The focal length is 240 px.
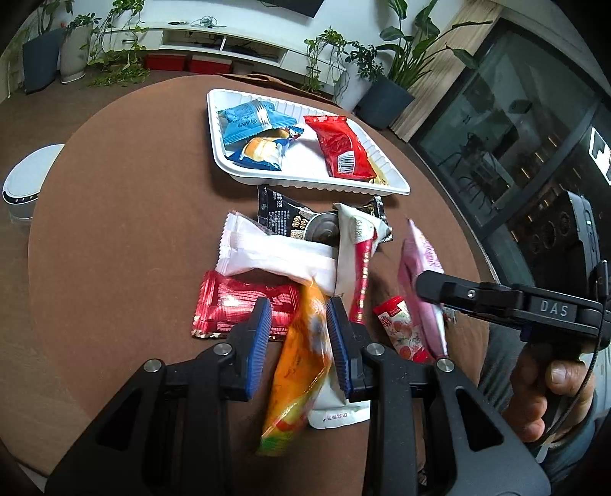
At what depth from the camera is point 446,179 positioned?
2.157 meters

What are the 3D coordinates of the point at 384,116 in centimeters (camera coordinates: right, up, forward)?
(81.7, 119.8, 190.2)

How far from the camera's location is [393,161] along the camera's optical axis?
0.468 m

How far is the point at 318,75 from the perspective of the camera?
1523 mm

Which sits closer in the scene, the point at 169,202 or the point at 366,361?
the point at 366,361

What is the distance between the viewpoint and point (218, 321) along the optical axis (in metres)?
0.136

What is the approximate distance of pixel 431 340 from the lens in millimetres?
143

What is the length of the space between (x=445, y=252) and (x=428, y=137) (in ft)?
8.508

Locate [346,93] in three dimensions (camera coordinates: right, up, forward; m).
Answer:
(0.419, 1.306, 1.728)

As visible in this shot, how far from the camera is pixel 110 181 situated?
15.5 cm

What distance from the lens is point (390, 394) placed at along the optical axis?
5.6 centimetres

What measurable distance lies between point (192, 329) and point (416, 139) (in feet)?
9.475

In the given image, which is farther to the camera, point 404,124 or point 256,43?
point 404,124

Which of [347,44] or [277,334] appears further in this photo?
[347,44]

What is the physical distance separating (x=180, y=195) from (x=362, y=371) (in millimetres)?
189

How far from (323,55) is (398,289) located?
76.00 inches

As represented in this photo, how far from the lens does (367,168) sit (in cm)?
29.7

